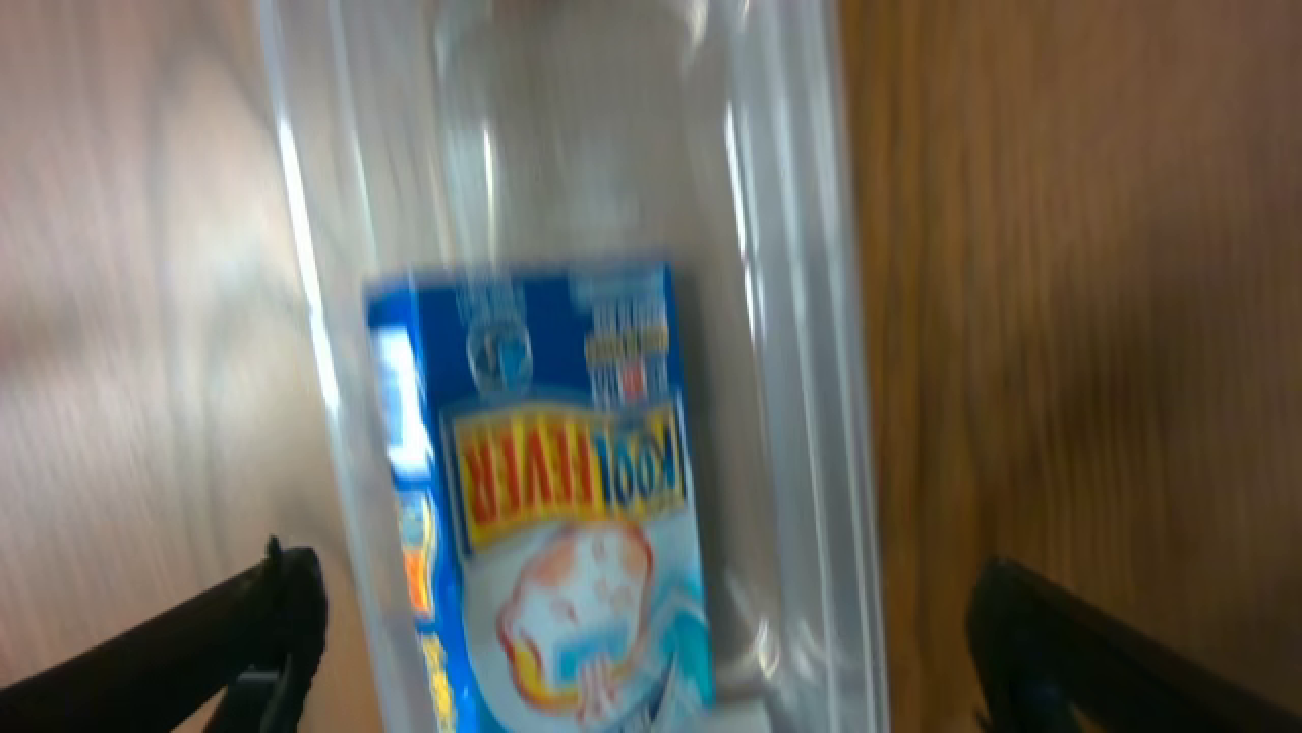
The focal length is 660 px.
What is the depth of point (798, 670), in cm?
28.0
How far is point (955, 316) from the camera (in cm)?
26.2
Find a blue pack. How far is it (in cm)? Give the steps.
Location: (525, 357)
Opposite edges: (400, 518), (692, 489)
Size in the image = √((692 - 400)² + (518 - 489)²) = 293 px
Real size ≈ 9.6 cm
Distance from the camera = focal length · real size / size in the image = 660 · 9.6 / 293 = 21.6 cm
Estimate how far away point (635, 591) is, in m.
0.223
